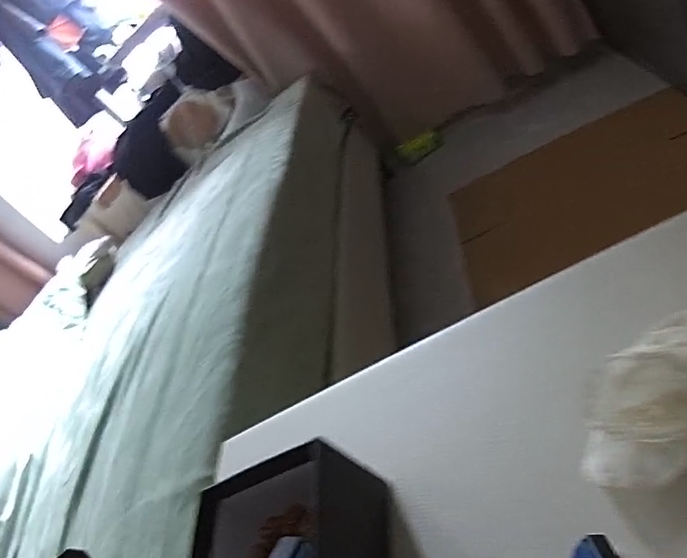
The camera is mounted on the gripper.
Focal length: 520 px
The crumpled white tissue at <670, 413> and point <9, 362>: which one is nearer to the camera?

The crumpled white tissue at <670, 413>.

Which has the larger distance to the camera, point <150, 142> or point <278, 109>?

Point <150, 142>.

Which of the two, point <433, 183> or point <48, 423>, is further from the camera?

Point <433, 183>.

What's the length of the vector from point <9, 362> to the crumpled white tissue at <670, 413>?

5.1 ft.

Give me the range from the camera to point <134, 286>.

3.8 ft.

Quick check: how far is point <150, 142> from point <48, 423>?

3.4 ft.

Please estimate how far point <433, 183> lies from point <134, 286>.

2.8 ft.

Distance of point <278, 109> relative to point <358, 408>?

3.8 ft.

